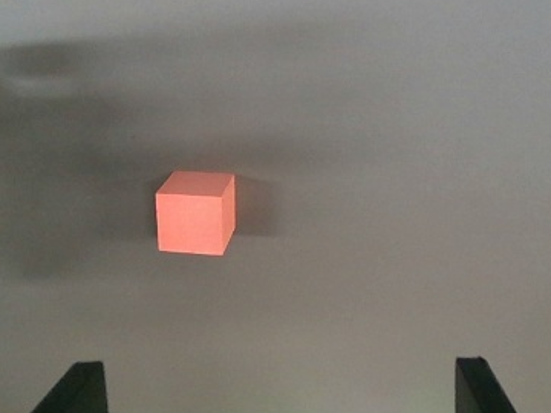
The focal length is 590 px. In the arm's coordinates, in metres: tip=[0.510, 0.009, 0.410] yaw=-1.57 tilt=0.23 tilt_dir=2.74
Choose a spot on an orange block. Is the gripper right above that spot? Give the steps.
Orange block: pixel (196, 201)
Spot straight below the gripper: (344, 74)
Error right in the picture ≈ -0.133 m
Error up in the picture ≈ -0.107 m
Picture right, in the arm's axes = (cos(yaw), sin(yaw)) = (cos(-1.57), sin(-1.57)) = (0.001, -1.000)
Picture up, in the arm's axes = (-sin(yaw), cos(yaw)) = (1.000, 0.001)
Move = error right · picture right + error up · picture up = -0.133 · (0.001, -1.000) + (-0.107) · (1.000, 0.001) = (-0.107, 0.133) m
New position = tip + move = (0.510, 0.009) + (-0.107, 0.133) = (0.403, 0.142) m
Distance to move = √((-0.107)² + 0.133²) = 0.171 m
Lined up (within 0.02 m)? 0.171 ≥ 0.02, so no
